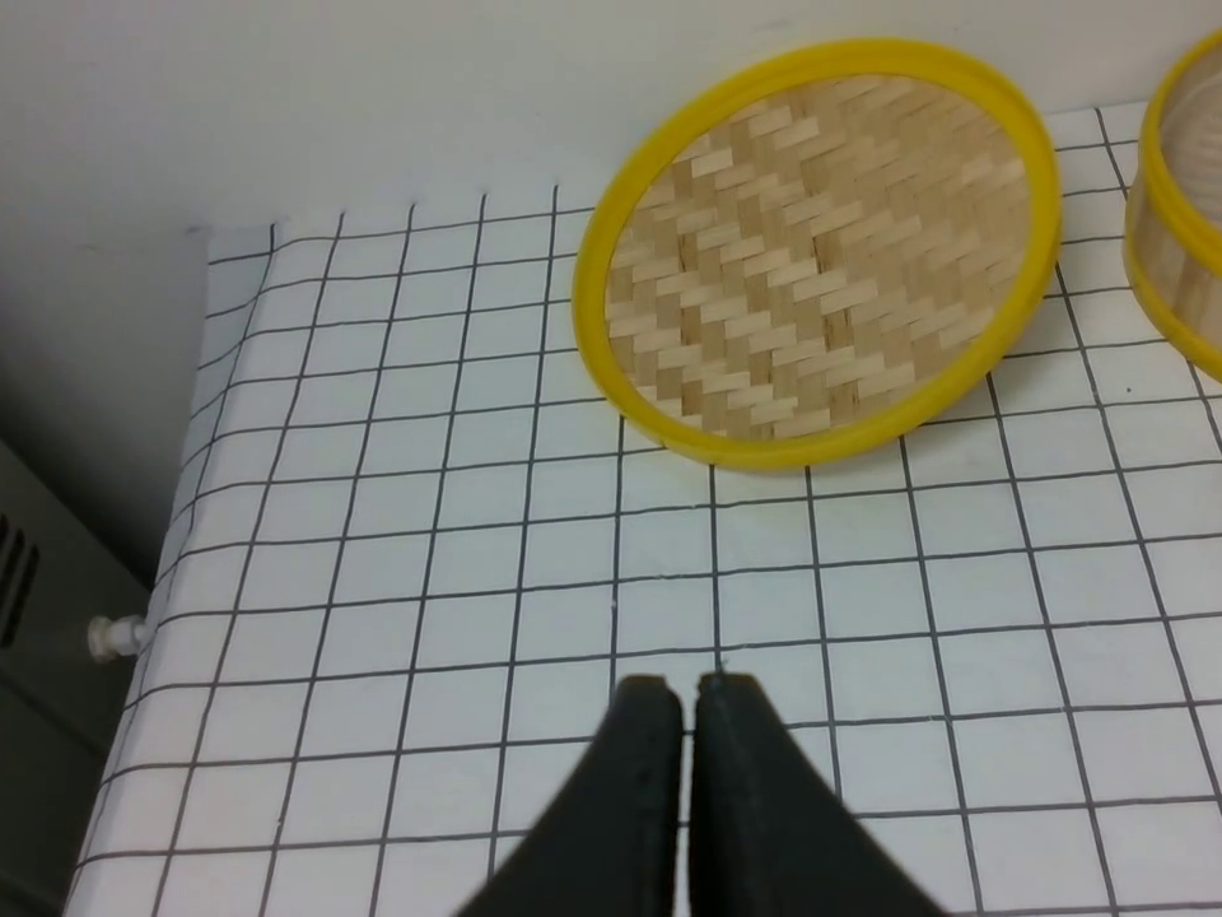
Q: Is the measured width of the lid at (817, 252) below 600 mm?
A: yes
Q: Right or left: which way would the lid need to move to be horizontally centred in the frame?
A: left
